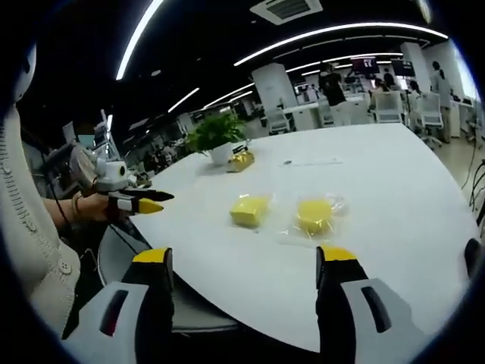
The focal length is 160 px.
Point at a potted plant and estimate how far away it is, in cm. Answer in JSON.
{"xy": [214, 136], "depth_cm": 89.9}
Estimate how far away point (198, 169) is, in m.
1.195
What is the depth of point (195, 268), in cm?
32.7
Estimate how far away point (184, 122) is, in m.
5.422
